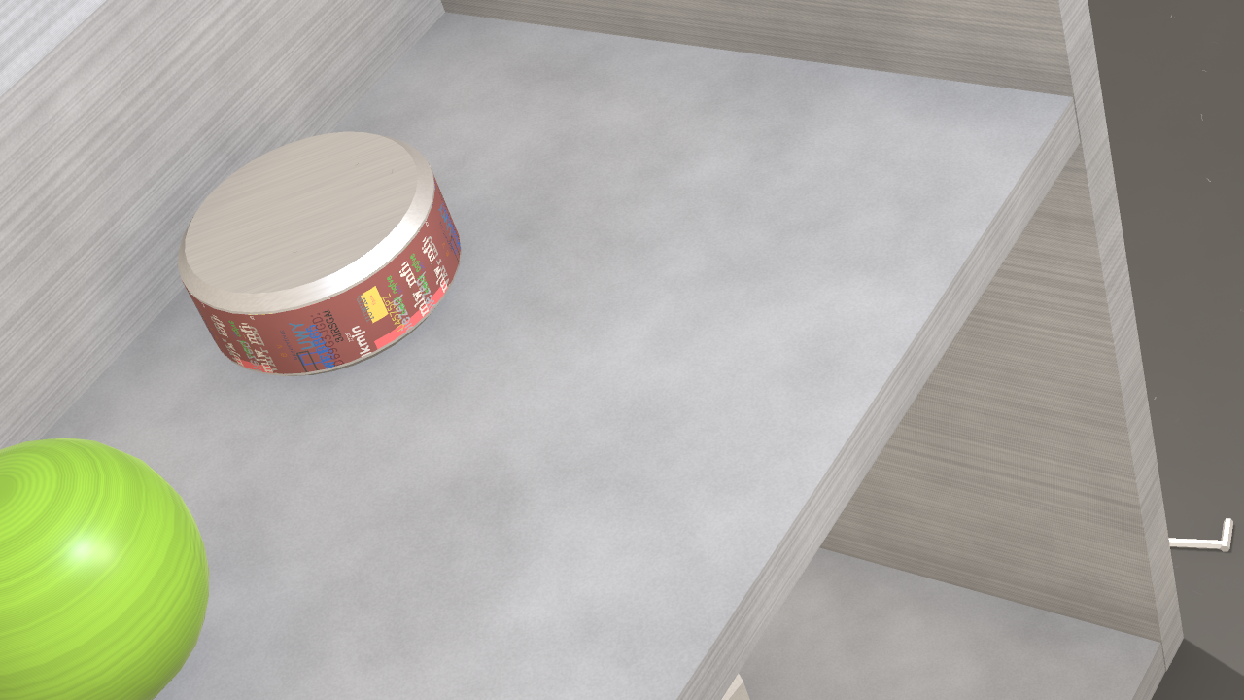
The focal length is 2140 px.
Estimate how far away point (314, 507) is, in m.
0.618
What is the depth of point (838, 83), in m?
0.700
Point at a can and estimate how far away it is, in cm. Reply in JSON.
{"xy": [320, 254], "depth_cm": 64.8}
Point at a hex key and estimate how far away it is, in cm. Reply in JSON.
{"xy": [1207, 543], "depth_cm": 88.3}
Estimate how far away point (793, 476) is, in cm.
57.6
